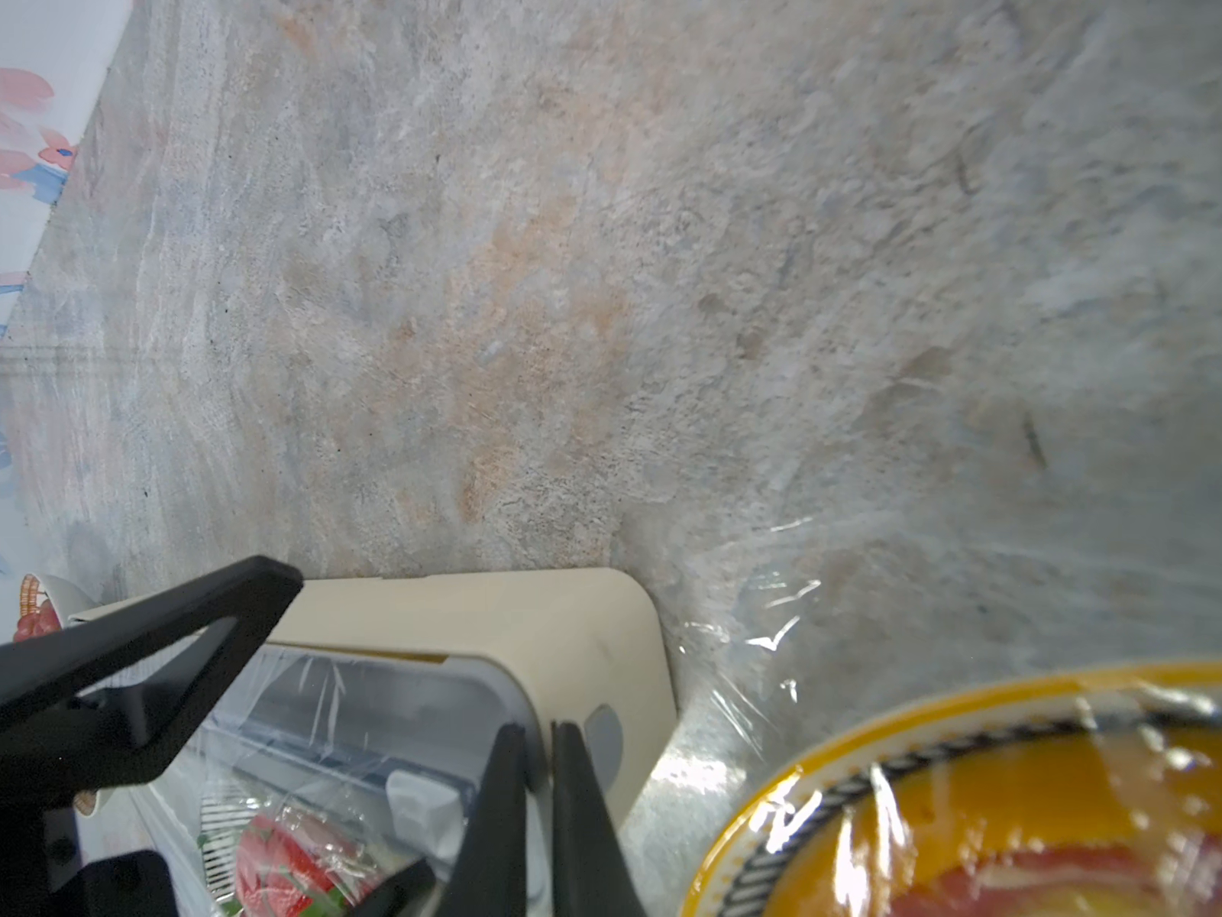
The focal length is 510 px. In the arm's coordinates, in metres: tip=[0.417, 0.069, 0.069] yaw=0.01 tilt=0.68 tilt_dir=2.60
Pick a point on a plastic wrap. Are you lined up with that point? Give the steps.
Plastic wrap: at (1121, 791)
Spot straight below the gripper: (622, 685)
Error right in the image ~ 0.080 m
Error up in the image ~ 0.006 m (measured in the arm's xy plane; from this camera angle, the point appears below the landing spot)
Image right, in the arm's axes = (cos(yaw), sin(yaw)) = (cos(0.01), sin(0.01)) = (1.000, 0.010)
Image up, in the arm's axes = (-sin(yaw), cos(yaw)) = (-0.010, 1.000)
Move = error right * image right + error up * image up = 0.080 * (1.000, 0.010) + 0.006 * (-0.010, 1.000) = (0.080, 0.007) m
Goal = tip + move = (0.417, 0.069) + (0.080, 0.007) = (0.497, 0.076) m
Length of the move = sqrt(0.080**2 + 0.007**2) = 0.080 m
Lined up (within 0.02 m)? 0.080 >= 0.02, so no
